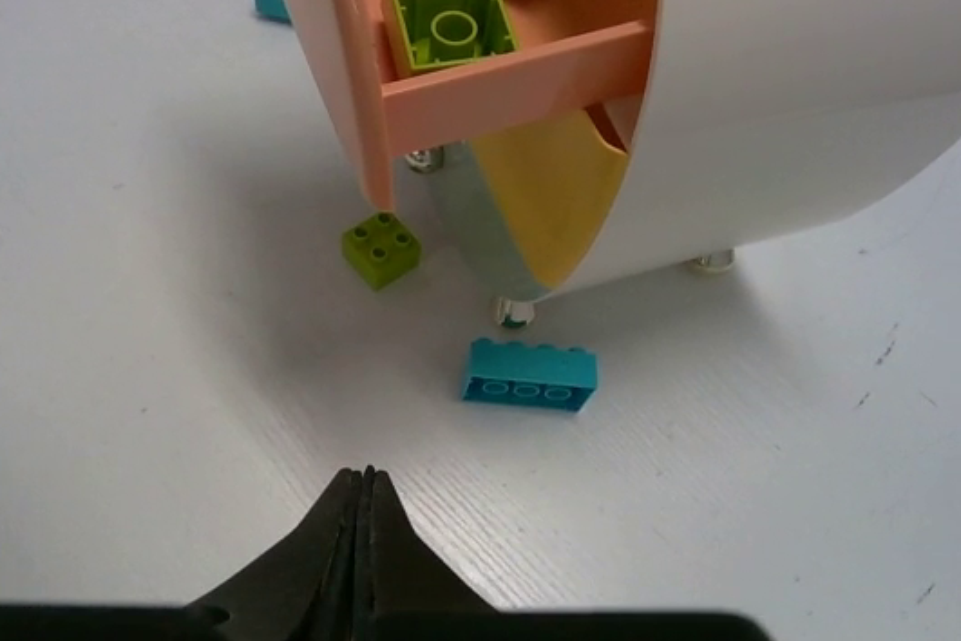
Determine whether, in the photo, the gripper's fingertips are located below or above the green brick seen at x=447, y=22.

below

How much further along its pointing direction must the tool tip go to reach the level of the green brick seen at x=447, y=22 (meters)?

0.136 m

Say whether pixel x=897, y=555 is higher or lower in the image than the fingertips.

lower

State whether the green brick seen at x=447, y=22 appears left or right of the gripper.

right

